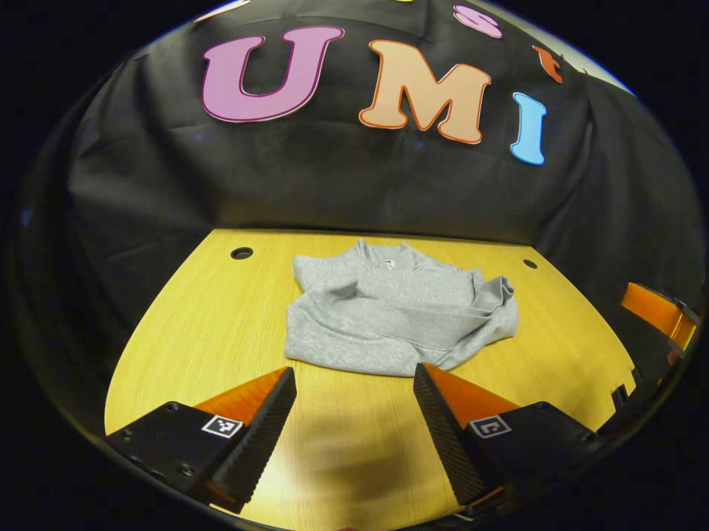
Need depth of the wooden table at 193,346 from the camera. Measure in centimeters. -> about 27.1 cm
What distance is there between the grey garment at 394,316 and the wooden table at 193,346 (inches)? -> about 12.2 in
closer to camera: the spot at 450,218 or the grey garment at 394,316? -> the grey garment at 394,316
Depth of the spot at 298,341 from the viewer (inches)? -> about 11.6 in
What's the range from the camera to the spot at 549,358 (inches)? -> about 11.2 in
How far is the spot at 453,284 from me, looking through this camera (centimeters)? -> about 43.4 cm
